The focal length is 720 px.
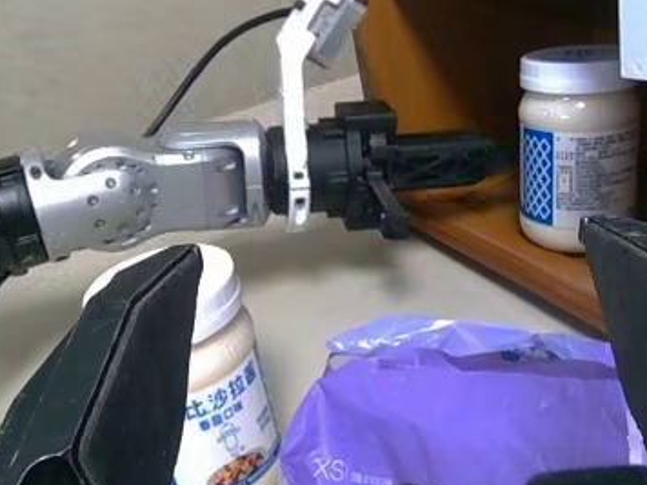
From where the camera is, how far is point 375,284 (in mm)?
398

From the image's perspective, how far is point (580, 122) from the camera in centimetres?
32.9

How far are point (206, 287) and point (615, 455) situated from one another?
5.39 inches

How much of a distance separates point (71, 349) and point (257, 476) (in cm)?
20.2

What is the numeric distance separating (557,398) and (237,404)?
116 millimetres

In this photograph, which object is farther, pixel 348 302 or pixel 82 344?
pixel 348 302

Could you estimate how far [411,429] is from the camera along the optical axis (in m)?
0.20

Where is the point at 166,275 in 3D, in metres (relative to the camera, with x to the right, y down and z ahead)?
(-0.022, 0.004, 0.099)

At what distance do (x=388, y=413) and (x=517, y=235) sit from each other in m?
0.20

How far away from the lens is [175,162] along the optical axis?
0.34 m

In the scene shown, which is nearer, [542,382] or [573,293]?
[542,382]

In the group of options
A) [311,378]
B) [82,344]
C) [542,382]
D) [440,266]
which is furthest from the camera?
[440,266]

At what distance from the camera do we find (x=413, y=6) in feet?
1.38

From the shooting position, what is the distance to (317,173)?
355 mm

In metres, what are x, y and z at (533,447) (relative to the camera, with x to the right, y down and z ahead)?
(0.052, 0.050, 0.180)

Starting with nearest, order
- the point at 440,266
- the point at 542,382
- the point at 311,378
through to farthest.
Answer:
1. the point at 542,382
2. the point at 311,378
3. the point at 440,266

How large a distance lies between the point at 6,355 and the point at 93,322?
31.3 centimetres

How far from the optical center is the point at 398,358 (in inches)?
8.63

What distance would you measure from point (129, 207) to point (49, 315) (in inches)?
4.22

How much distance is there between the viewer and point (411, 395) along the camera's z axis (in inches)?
8.19

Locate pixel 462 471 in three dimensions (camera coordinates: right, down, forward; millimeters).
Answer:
(36, 59, 187)

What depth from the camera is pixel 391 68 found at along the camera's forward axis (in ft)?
1.41

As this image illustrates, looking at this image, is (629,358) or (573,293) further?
(573,293)
